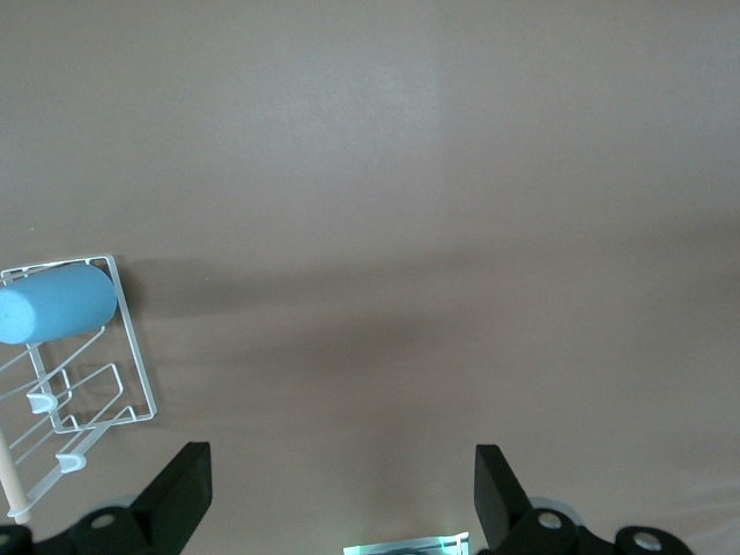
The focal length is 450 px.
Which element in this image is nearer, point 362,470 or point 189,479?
point 189,479

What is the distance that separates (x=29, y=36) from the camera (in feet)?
1.644

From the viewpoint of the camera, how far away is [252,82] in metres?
0.525

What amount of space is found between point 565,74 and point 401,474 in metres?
0.587

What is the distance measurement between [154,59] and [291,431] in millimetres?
506

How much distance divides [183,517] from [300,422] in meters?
0.524

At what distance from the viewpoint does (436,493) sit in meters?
0.677

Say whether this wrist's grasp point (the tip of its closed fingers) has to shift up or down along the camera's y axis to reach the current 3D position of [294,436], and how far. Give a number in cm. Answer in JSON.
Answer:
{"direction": "down", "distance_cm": 15.8}

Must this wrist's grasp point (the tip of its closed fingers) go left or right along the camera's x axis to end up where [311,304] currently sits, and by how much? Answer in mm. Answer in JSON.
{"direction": "left", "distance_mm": 72}

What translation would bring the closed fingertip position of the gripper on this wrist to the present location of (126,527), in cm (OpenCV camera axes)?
(-4.6, -0.6, -6.3)

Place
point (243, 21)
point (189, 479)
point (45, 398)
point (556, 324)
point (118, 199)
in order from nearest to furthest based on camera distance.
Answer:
point (189, 479) < point (45, 398) < point (243, 21) < point (118, 199) < point (556, 324)

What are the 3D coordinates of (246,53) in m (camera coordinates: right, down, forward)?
(-0.147, -0.266, 0.518)

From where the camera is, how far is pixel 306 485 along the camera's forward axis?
0.660 meters

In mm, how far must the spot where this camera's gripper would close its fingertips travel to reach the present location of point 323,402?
481

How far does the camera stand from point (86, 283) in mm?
509

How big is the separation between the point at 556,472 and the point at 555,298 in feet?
0.913

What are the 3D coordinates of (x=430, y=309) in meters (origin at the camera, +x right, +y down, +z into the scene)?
(0.077, 0.036, 0.606)

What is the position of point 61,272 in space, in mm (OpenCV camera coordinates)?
(-348, -11, 495)

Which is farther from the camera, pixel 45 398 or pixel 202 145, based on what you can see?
pixel 202 145

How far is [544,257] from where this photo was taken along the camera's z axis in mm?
598

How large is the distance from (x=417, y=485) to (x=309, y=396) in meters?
0.219

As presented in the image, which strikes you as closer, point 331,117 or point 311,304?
point 331,117

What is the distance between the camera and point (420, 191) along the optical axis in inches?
22.33

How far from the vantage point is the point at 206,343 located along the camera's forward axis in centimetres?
59.9

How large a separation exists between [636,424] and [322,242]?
54.1cm

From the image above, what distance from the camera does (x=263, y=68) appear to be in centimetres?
52.2

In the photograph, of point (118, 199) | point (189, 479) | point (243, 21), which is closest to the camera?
point (189, 479)
